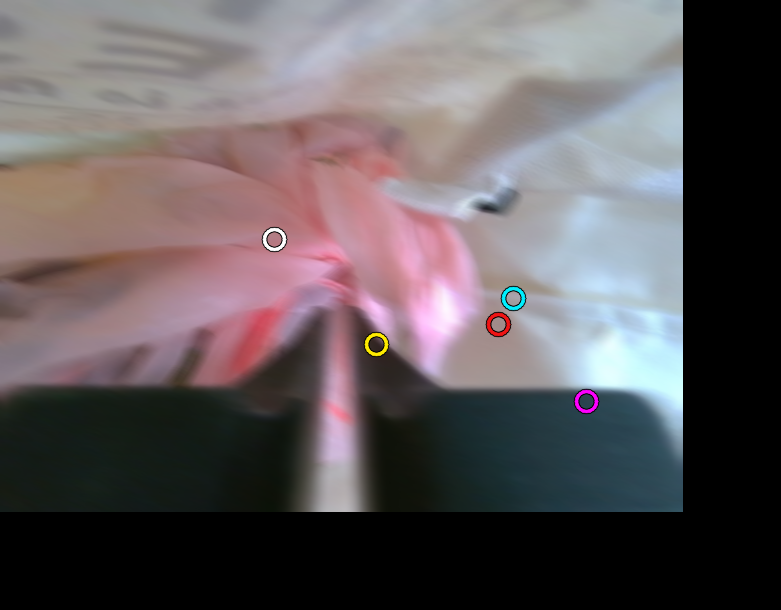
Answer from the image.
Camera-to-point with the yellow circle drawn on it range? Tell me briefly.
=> Depth: 10.4 cm.
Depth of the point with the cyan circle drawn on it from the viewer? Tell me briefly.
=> Roughly 26.2 cm from the viewpoint.
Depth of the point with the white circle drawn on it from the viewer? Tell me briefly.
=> Around 17.4 cm.
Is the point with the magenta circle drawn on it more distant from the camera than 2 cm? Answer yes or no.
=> Yes
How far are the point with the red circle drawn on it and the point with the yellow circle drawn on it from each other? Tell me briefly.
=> Approximately 18.6 cm.
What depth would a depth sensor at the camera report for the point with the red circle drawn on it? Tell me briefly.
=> Around 26.5 cm.
